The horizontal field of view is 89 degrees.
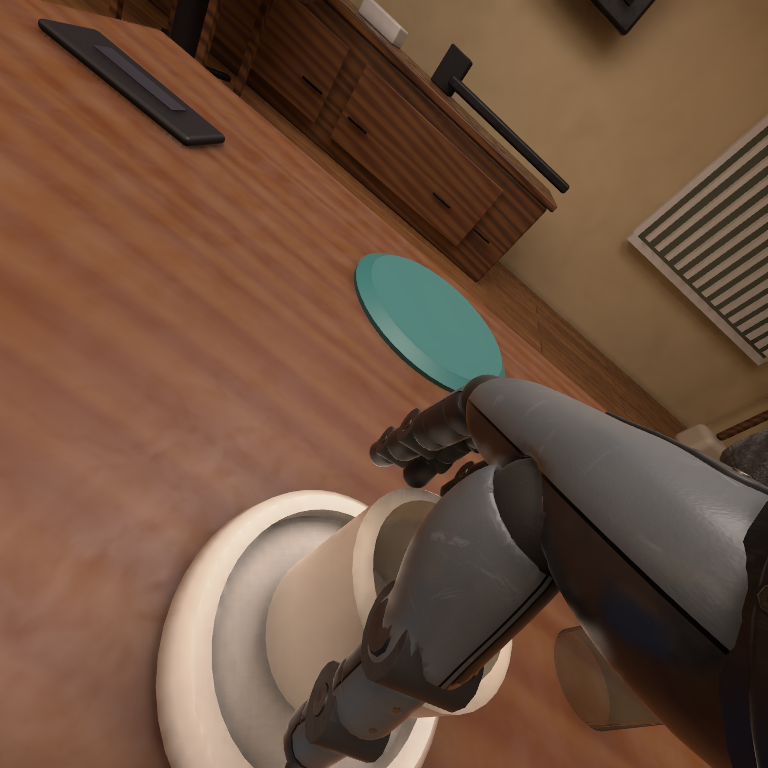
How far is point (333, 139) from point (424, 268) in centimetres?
173.0

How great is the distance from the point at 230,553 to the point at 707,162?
3.224 m

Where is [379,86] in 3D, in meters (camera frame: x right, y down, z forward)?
(-0.022, -1.423, 1.853)

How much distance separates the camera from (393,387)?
18.53 inches

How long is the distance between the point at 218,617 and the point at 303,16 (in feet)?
7.937

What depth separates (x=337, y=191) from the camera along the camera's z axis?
0.743m

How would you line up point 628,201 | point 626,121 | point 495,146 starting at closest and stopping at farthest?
1. point 495,146
2. point 626,121
3. point 628,201

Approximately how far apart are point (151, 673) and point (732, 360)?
3818mm

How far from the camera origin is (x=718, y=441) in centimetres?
252.7

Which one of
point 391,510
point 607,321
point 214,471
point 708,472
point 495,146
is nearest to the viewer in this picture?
point 708,472

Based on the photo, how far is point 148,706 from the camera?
19.3 cm

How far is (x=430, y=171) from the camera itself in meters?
1.993

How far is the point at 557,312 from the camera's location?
118.89 inches

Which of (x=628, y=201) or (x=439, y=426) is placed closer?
(x=439, y=426)

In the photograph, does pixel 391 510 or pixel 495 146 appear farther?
pixel 495 146

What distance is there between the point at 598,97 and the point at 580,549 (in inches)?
120.21

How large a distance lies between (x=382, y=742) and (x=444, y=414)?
0.322 feet

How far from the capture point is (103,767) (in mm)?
174

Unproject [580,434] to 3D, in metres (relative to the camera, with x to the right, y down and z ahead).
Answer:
(0.040, 0.010, 0.079)

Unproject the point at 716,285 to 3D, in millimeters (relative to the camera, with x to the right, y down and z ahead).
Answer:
(2154, -638, 2509)

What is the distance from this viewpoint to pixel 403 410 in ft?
1.493

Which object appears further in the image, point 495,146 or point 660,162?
point 660,162

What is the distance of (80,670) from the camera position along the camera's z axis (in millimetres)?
187
